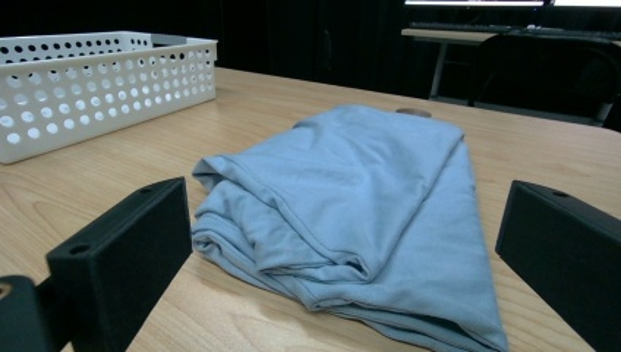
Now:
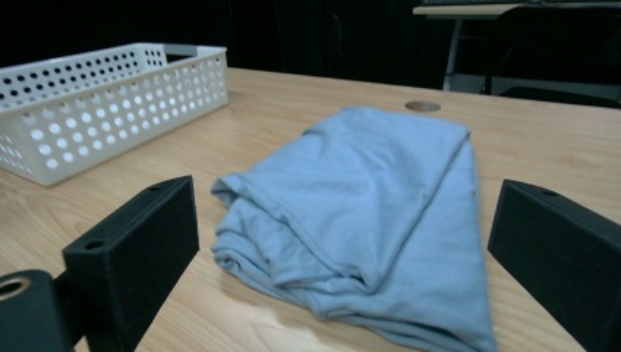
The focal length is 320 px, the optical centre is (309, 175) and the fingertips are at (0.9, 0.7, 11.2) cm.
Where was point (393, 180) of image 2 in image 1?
[388, 173]
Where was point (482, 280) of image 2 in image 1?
[488, 273]
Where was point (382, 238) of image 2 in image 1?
[380, 226]
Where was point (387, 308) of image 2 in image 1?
[388, 298]
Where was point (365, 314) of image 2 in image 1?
[362, 304]
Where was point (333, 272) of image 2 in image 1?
[326, 259]
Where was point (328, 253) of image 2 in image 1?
[321, 238]
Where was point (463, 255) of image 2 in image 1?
[466, 247]
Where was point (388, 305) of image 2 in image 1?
[389, 295]
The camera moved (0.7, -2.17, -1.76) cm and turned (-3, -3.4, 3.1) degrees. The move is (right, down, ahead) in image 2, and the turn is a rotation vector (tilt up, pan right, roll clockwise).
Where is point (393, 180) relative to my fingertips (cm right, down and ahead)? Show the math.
Match in image 1: (388, 173)
Lens distortion: small
With the camera's turn undone = (388, 173) rotated by (3, 3.4, -3.1) degrees = (408, 151)
Parallax in y = 151 − 180 = -29 px
Pixels from centre = 151 − 175 = -24 px
Depth = (focal length × move down − pixels from centre × move ahead) / parallax = (320 × (-2.17) − (-24) × (-1.76)) / (-29) = (-694.4 − 42.24) / (-29) = -736.64 / (-29) = 25.4 cm
Right of the camera = (x − centre x) × depth / focal length = (393 − 309) × 25.4 / 320 = 6.7 cm
Down from the camera = (y − centre y) × depth / focal length = (180 − 175) × 25.4 / 320 = 0.4 cm
Offset = (right, down, depth) − fingertips = (6.7, 0.4, 25.4) − (0.9, 0.7, 11.2) = (5.8, -0.3, 14.2) cm
Would closing now pinch that exact spot? no
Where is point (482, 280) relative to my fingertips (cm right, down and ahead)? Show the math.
Match in image 1: (488, 273)
Lens distortion: small
With the camera's turn undone = (488, 273) rotated by (3, 3.4, -3.1) degrees = (516, 248)
Parallax in x = 516 − 482 = 34 px
Pixels from centre = 516 − 309 = 207 px
Depth = (focal length × move right − pixels from centre × move ahead) / parallax = (320 × 0.7 − 207 × (-1.76)) / 34 = (224 − (-364.32)) / 34 = 588.32 / 34 = 17.3 cm
Right of the camera = (x − centre x) × depth / focal length = (482 − 309) × 17.3 / 320 = 9.4 cm
Down from the camera = (y − centre y) × depth / focal length = (280 − 175) × 17.3 / 320 = 5.7 cm
Offset = (right, down, depth) − fingertips = (9.4, 5.7, 17.3) − (0.9, 0.7, 11.2) = (8.5, 5.0, 6.1) cm
Would closing now pinch that exact spot? no
